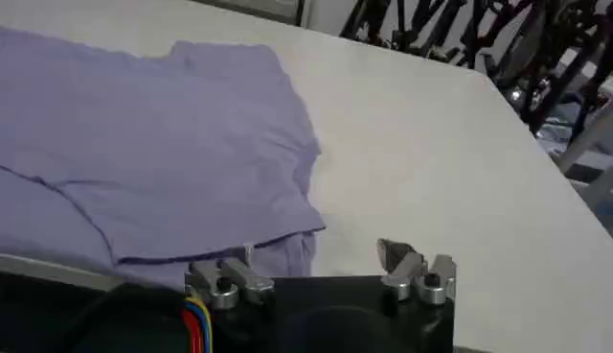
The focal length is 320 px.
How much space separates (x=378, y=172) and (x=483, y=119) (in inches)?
10.70

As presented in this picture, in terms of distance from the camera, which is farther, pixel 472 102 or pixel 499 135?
pixel 472 102

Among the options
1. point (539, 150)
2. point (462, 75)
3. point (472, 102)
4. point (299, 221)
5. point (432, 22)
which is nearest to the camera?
point (299, 221)

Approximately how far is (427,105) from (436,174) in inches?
6.91

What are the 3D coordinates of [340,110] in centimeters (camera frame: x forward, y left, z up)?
(44.7, -4.2, 10.1)

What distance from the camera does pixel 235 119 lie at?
380 mm

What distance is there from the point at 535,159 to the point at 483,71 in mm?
1058

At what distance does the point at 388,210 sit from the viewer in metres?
0.323

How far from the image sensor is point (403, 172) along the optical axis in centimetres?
37.4

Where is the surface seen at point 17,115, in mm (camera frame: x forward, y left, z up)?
(316, 294, 67)

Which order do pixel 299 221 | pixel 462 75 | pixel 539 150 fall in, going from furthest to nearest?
pixel 462 75, pixel 539 150, pixel 299 221

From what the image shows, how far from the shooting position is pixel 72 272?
0.726 feet

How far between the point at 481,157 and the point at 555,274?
17.8 centimetres

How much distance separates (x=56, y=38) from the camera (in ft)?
1.425

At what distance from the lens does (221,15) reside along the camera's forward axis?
61.7 centimetres

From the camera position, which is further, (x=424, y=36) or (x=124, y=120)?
(x=424, y=36)

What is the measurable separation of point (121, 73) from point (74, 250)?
0.878ft

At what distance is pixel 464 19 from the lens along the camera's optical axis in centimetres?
124.3

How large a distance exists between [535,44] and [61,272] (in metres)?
1.446

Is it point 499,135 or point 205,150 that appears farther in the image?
point 499,135

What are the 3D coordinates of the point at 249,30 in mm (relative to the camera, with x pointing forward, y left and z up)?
(591, 114, 285)

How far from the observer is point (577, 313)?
27.8 centimetres

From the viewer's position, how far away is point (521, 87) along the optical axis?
1.216 m
